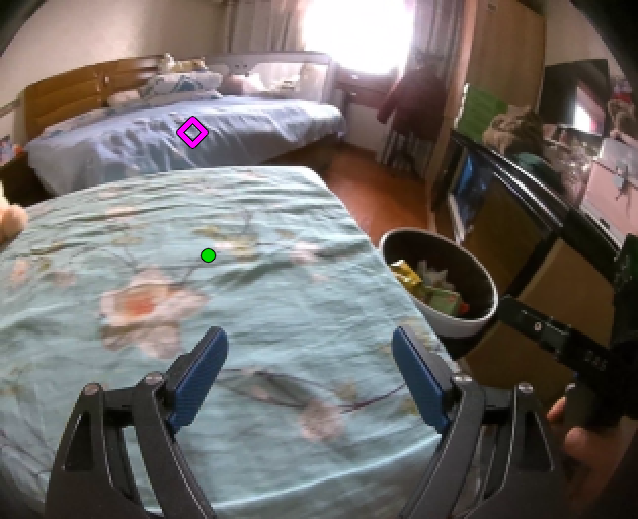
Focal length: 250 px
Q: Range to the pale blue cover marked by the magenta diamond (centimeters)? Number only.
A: 57
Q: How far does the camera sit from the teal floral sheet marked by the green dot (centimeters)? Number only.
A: 24
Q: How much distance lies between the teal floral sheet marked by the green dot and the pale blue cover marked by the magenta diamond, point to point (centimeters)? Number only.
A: 54
